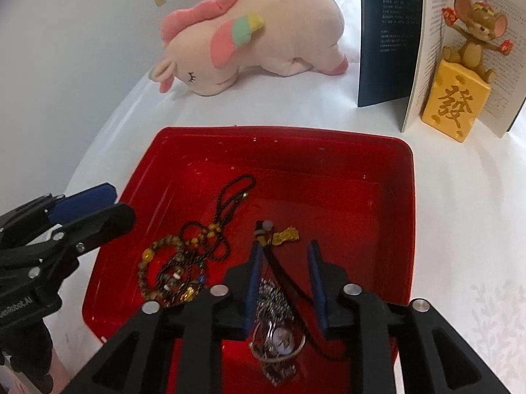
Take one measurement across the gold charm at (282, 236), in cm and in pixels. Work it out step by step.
Actual span ~ 2.5 cm
Endpoints: (271, 239), (298, 232)
Span in the image = sqrt((298 - 271)**2 + (239 - 232)**2) = 28 px
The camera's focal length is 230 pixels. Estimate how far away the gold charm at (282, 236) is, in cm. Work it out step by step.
Depth = focal length * actual span / span in the image = 230 * 2.5 / 28 = 20.5 cm
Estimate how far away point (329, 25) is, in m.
0.24
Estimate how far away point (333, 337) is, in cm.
6.6
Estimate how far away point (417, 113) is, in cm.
23.5
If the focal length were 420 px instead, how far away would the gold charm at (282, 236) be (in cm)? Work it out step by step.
Depth = focal length * actual span / span in the image = 420 * 2.5 / 28 = 37.5 cm
